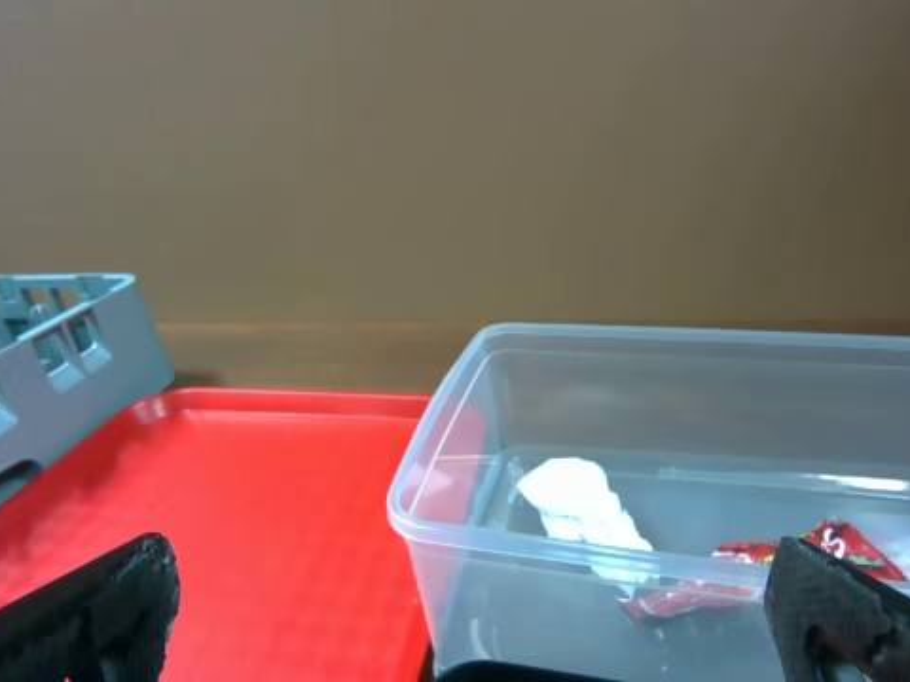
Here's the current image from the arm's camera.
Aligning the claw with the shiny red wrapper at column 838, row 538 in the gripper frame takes 18.6 cm right and 15.1 cm down.
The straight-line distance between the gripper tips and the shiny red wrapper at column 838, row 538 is 29.4 cm.
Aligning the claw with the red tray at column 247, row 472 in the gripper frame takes 15.9 cm left and 19.2 cm down.
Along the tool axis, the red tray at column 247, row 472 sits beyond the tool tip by 27.9 cm.
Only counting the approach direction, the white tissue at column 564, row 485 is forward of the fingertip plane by 20.2 cm.
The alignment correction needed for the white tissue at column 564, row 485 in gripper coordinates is 4.9 cm right and 14.2 cm down.
